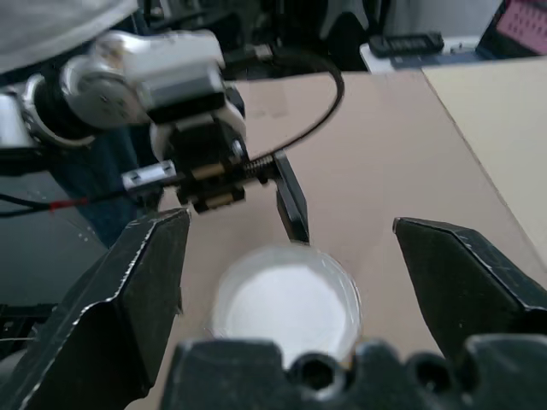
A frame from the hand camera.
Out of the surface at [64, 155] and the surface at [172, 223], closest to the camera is the surface at [172, 223].
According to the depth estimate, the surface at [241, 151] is 8 inches from the camera.
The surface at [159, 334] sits 3 inches from the camera.
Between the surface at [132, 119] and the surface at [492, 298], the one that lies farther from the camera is the surface at [132, 119].
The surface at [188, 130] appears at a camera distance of 8 inches.
